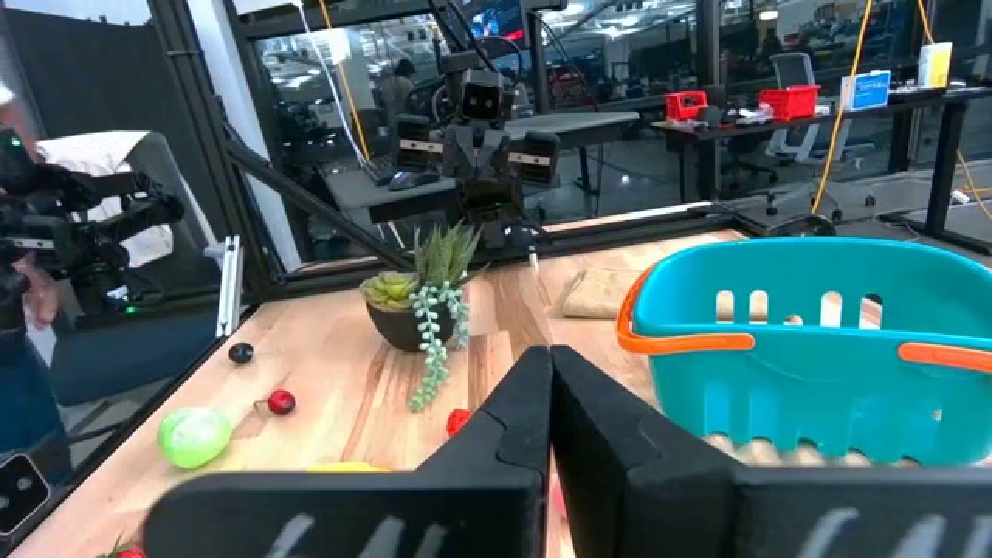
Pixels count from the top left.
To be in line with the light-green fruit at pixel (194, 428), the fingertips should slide 25.3 centimetres to the left.
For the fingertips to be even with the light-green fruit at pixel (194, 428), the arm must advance 22.6 centimetres.
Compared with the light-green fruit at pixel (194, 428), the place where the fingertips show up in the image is higher.
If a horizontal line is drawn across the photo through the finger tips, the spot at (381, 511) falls below it.
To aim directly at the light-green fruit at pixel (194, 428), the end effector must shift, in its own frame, down.
